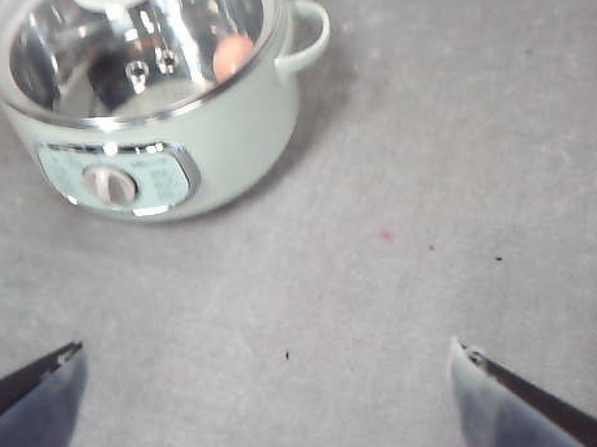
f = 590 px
Tell me the distance from the viewpoint to the surface at (585, 223).
A: 38.2 in
B: 19.0 in
B: 19.0 in
What's the camera depth reading for the surface at (115, 235)?
A: 20.0 in
B: 62.8 in
C: 111.1 in
D: 35.5 in
A: 20.0 in
Given the surface at (241, 209) and the surface at (185, 103), return the one farther from the camera.
A: the surface at (185, 103)
B: the surface at (241, 209)
B: the surface at (241, 209)
How far into the scene is the surface at (48, 252), counting from the camera?
A: 43.4 in
B: 19.8 in
B: 19.8 in
